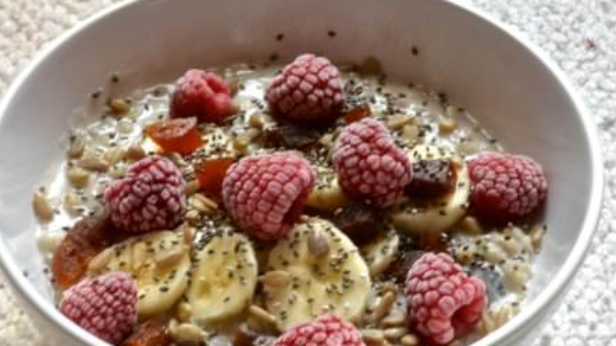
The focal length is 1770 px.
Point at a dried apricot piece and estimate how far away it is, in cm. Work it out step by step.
Pixel: (81, 248)
Endpoints: (53, 279), (107, 214)
Size in the image = √((107 − 53)² + (279 − 214)²) = 85 px
Actual size ≈ 2.1 cm
Depth = focal length × actual size / size in the image = 1770 × 2.1 / 85 = 43.7 cm
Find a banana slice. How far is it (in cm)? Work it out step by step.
Pixel: (316, 275)
Endpoints: (264, 293), (363, 259)
Size in the image = √((363 − 264)² + (293 − 259)²) = 105 px
Actual size ≈ 2.5 cm
Depth = focal length × actual size / size in the image = 1770 × 2.5 / 105 = 42.1 cm
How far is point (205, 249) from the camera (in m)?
0.428
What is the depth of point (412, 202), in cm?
44.2
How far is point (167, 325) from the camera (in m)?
0.417
